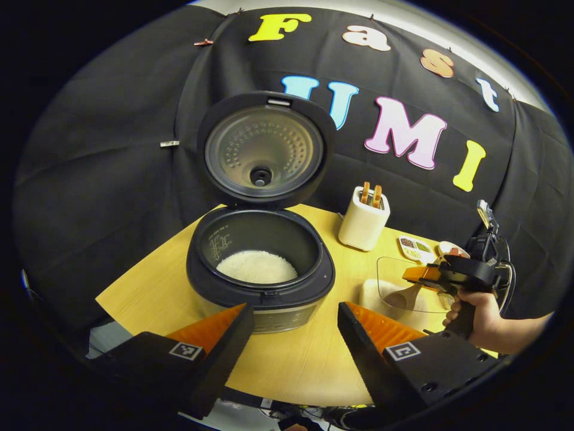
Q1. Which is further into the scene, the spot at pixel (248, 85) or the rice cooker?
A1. The spot at pixel (248, 85).

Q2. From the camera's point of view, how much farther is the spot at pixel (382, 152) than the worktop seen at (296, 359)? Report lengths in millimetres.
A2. 480 mm.

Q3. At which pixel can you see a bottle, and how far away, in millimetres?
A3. This image doesn't seem to have a bottle in it.

